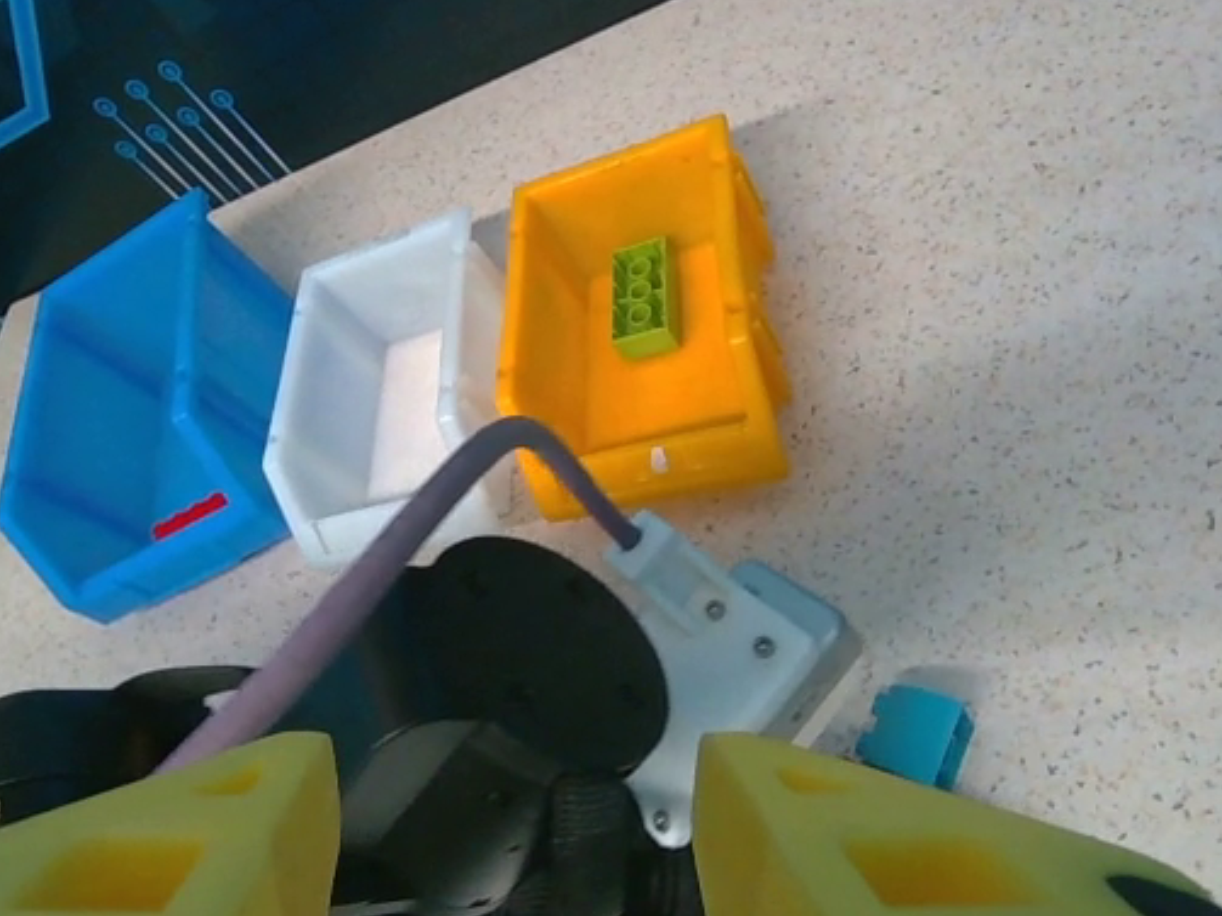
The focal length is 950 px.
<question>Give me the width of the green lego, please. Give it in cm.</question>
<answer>~3.6 centimeters</answer>
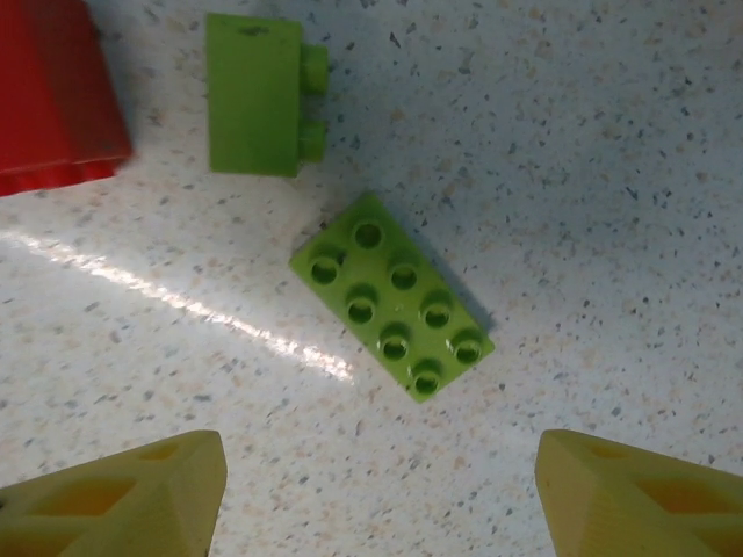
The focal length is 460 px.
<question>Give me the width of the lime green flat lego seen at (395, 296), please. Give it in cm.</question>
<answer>~3.1 centimeters</answer>
